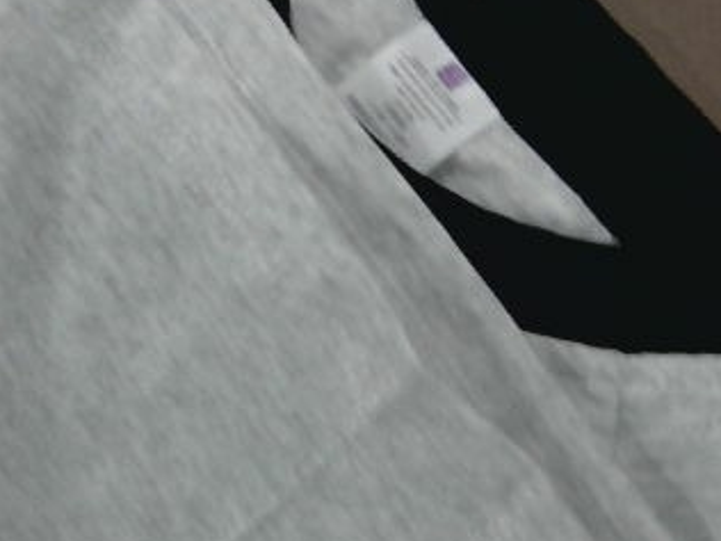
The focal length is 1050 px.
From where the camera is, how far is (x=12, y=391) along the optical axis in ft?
0.71

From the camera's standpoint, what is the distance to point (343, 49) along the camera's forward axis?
0.22 meters

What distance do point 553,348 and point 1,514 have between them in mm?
116

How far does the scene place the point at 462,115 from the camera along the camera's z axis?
21.5cm

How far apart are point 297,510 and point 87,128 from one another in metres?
0.09

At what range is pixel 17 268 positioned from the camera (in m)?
0.22

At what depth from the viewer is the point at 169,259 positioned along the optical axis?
216mm

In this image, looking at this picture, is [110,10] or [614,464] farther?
[110,10]

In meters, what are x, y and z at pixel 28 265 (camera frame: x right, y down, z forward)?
(-0.069, -0.001, 0.218)

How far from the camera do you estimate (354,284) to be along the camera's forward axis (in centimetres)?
21.2

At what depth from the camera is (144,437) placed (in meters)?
0.21

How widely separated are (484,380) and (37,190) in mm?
100

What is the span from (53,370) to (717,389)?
0.430ft

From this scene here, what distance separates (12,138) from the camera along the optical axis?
0.725ft

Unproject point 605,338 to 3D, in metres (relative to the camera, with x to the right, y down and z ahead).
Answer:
(0.047, 0.013, 0.205)

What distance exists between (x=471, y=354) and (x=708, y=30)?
81 millimetres

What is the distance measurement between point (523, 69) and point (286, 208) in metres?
0.06

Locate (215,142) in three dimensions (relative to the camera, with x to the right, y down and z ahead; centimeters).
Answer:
(-3.0, -2.6, 21.6)

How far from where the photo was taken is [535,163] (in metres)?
0.21
